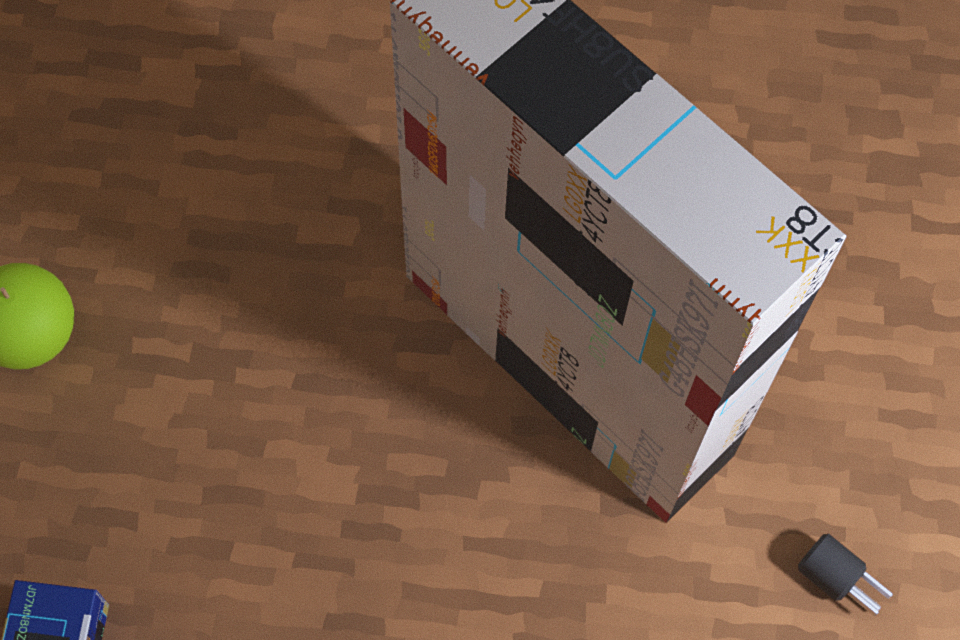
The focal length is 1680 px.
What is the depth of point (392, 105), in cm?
104.1
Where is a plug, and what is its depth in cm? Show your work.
Pixel: (839, 572)
Edge pixels: (831, 596), (861, 560)
Apparent span = sqrt((861 - 831)^2 + (596 - 560)^2) = 47 px
Actual span: about 2.5 cm
Depth = focal length * actual span / apparent span = 1680 * 2.5 / 47 = 89.4 cm
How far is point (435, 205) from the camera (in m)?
0.865
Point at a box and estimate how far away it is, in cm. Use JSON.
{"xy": [598, 234], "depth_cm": 72.6}
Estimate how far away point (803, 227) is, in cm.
68.6
